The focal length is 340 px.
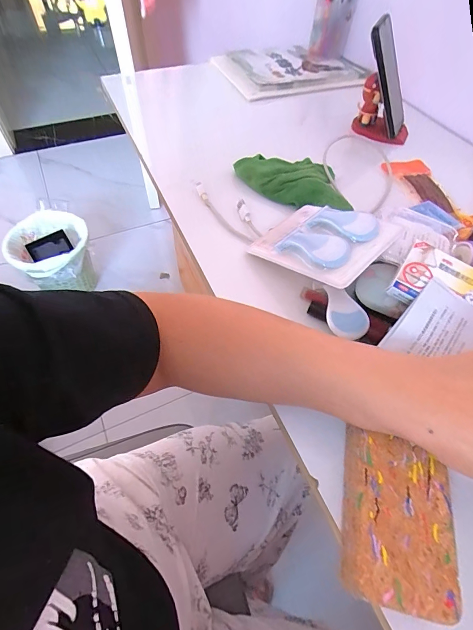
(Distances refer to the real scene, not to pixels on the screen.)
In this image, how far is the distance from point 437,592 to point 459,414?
99 millimetres

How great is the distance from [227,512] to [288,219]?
1.281 ft

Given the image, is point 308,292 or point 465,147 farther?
point 465,147

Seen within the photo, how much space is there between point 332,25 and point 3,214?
4.937ft

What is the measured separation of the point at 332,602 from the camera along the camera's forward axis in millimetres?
738

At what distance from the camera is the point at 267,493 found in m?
0.514

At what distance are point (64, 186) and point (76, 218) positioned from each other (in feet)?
1.799

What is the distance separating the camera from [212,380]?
27.4 cm

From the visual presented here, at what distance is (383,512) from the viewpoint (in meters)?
0.223

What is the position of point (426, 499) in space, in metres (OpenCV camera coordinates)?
(0.124, 0.118, 0.228)

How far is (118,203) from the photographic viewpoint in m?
1.447

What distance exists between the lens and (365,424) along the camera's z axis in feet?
0.790

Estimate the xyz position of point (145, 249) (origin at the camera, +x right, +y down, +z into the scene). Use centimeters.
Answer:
(-39.4, -28.9, 146.9)

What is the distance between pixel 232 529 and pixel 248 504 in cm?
3.7

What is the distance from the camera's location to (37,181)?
4.799ft

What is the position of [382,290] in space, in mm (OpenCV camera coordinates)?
(141, -24, 328)

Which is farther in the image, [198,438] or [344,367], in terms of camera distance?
[198,438]

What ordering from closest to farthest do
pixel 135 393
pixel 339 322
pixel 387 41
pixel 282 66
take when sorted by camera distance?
pixel 135 393
pixel 339 322
pixel 387 41
pixel 282 66

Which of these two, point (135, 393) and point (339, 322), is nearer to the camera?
point (135, 393)

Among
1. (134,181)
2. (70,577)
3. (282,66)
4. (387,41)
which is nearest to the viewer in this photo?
(70,577)

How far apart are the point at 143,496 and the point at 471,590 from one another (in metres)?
0.351

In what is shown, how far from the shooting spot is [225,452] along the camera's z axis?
20.04 inches

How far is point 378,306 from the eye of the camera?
1.086ft
